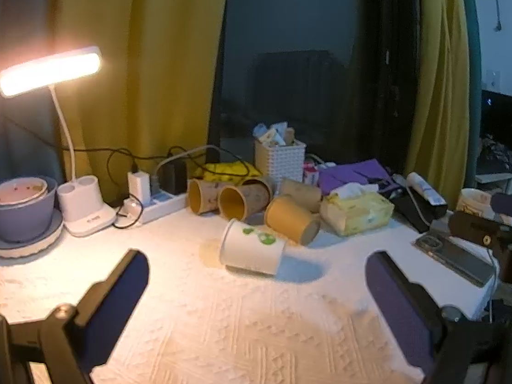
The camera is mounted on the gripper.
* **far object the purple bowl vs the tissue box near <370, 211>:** tissue box
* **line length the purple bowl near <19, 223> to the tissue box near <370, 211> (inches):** 24
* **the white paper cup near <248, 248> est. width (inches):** 3
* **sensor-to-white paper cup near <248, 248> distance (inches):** 14
